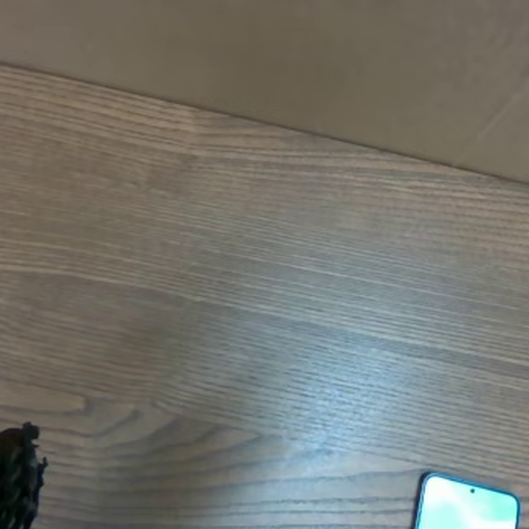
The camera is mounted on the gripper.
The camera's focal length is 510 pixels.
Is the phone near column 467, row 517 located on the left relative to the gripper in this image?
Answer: no
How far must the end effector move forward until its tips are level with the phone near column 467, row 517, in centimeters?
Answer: 18.6 centimeters
